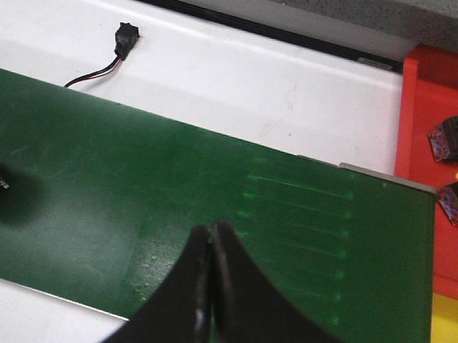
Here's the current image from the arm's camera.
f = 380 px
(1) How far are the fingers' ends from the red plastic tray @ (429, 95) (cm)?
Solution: 38.4 cm
